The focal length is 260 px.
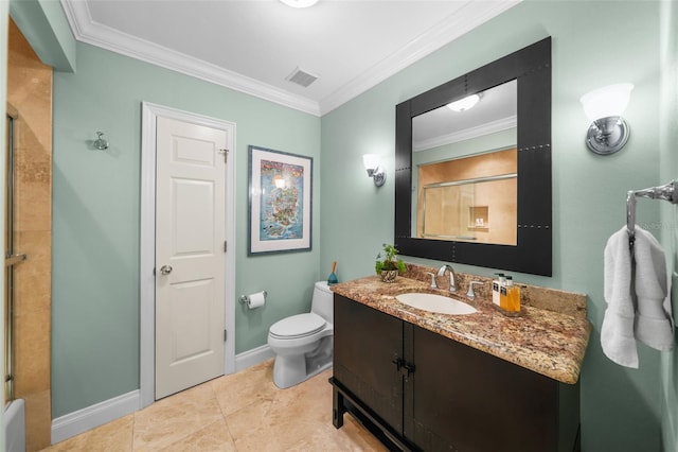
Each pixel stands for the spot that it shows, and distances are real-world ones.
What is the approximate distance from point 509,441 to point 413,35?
223cm

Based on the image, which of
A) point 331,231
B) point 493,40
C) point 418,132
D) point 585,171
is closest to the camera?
point 585,171

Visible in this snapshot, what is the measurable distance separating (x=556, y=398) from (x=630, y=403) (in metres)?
0.62

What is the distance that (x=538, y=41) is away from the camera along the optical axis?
1.34m

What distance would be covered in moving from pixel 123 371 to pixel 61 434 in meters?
0.39

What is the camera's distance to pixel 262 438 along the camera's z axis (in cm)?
162

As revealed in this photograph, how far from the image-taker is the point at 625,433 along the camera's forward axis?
1.11 metres

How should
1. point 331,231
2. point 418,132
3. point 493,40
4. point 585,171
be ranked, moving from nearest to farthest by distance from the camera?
1. point 585,171
2. point 493,40
3. point 418,132
4. point 331,231

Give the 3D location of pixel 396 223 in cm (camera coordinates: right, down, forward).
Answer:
(44, -2, 202)

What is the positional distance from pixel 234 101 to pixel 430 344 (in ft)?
7.72

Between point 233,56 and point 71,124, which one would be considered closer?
point 71,124

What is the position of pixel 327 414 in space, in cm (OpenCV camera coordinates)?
(-8, 129, 181)

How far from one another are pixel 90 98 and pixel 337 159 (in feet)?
6.03

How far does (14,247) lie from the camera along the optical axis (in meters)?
1.46

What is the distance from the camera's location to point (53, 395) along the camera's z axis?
1.61m

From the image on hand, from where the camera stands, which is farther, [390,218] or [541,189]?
[390,218]

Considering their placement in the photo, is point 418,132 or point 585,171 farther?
point 418,132

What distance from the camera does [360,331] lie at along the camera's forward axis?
152 centimetres

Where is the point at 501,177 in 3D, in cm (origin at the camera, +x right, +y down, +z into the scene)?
(90, -27, 147)

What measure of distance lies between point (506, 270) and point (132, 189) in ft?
8.03

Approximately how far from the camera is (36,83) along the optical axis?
1.53m

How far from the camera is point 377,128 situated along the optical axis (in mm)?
2201

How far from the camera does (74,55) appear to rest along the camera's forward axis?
5.37 ft
